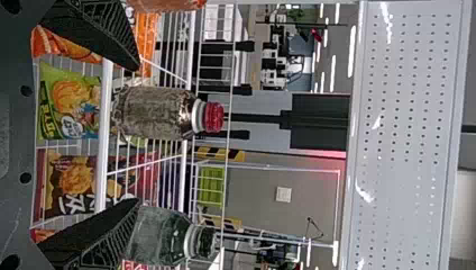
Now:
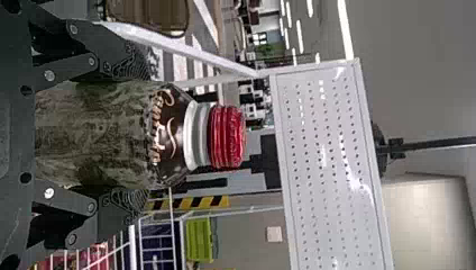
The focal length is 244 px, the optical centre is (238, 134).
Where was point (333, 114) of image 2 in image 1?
[425, 53]
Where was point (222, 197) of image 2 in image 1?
[239, 151]
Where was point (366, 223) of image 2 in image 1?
[433, 172]
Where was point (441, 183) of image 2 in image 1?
[464, 175]
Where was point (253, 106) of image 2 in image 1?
[274, 72]
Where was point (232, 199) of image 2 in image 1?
[248, 156]
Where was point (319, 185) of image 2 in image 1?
[391, 126]
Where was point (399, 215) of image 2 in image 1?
hidden
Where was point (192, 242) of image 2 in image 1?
[205, 187]
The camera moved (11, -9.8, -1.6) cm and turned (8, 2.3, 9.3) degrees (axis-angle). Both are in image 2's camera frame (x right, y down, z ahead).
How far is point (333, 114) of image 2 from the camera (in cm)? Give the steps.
Match in image 1: (425, 53)
Lens distortion: small
Without the rotation = (425, 53) rotated by (-8, -2.3, -9.3) degrees = (391, 65)
Shift in x = 391 - 333 = 58 px
Pixels from centre = 391 - 238 = 153 px
Depth = (focal length * move right - pixels from centre * move ahead) / shift = (244 * 11 - 153 * (-1.6)) / 58 = (2684 - (-244.8)) / 58 = 2928.8 / 58 = 50.5 cm
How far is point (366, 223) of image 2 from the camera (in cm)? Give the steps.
Match in image 1: (433, 172)
Lens distortion: small
Without the rotation = (433, 172) rotated by (-8, -2.3, -9.3) degrees = (428, 174)
Shift in x = 428 - 366 = 62 px
Pixels from centre = 428 - 238 = 190 px
Depth = (focal length * move right - pixels from centre * move ahead) / shift = (244 * 11 - 190 * (-1.6)) / 62 = (2684 - (-304)) / 62 = 2988 / 62 = 48.2 cm
